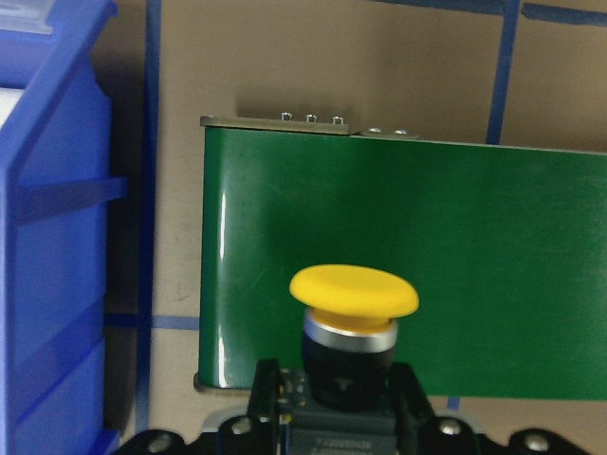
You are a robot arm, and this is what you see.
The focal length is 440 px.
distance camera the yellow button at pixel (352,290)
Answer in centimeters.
It's 13.6 cm away.
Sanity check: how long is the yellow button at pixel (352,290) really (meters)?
Estimated 0.042 m.
